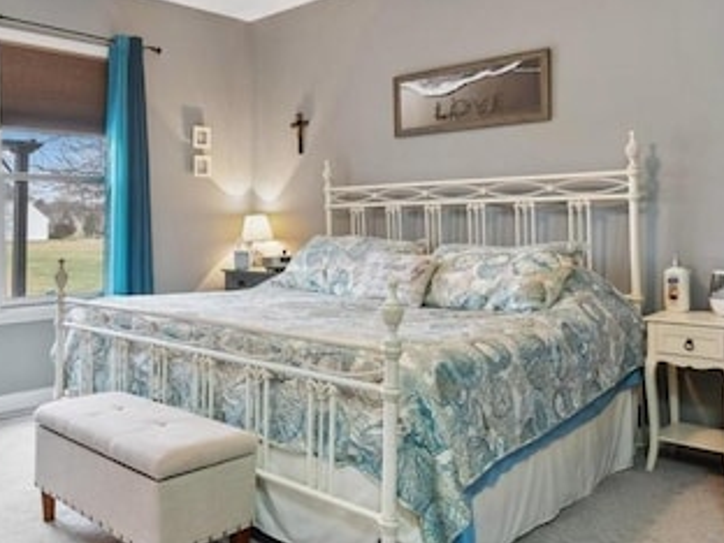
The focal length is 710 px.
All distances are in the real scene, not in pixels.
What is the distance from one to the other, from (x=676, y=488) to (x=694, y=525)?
1.32 feet

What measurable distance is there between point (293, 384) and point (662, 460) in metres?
2.22

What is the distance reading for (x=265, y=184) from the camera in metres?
5.64

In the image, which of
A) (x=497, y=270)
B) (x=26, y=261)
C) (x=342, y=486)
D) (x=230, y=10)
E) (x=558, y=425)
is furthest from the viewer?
(x=230, y=10)

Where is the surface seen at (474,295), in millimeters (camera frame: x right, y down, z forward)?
(504, 107, 3544)

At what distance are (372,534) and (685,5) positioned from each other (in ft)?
9.96

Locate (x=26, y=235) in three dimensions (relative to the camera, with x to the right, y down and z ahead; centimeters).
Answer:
(-220, -23, 432)

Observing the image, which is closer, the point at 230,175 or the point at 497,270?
the point at 497,270

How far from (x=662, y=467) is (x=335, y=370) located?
6.92 feet

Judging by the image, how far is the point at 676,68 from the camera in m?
3.85

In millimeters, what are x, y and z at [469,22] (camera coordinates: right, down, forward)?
(634, -1541, 4455)

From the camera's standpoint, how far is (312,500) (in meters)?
2.48

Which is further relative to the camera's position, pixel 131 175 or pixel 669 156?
pixel 131 175

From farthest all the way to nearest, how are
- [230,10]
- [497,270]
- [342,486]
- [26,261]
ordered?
[230,10]
[26,261]
[497,270]
[342,486]

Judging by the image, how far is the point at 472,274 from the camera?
3642 mm

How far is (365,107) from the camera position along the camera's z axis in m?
4.98

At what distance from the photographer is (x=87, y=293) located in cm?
471

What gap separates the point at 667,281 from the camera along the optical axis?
377cm

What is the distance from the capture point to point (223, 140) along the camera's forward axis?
216 inches

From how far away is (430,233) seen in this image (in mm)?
4622

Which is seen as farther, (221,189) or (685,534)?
(221,189)

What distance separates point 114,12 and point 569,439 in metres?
3.84

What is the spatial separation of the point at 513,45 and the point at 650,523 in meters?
2.61
